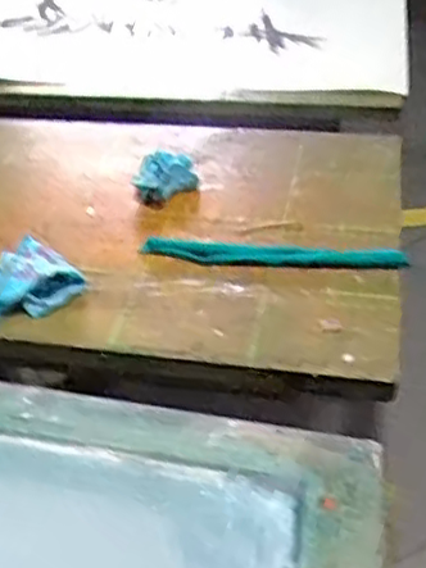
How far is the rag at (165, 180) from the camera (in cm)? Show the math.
Edges: (133, 185), (192, 162)
Actual size ~ 6.1 cm
Apparent size = sqrt((192 - 133)**2 + (185 - 162)**2) = 63 px
Focal length ~ 790 px
Depth = focal length * actual size / apparent size = 790 * 6.1 / 63 = 76.5 cm
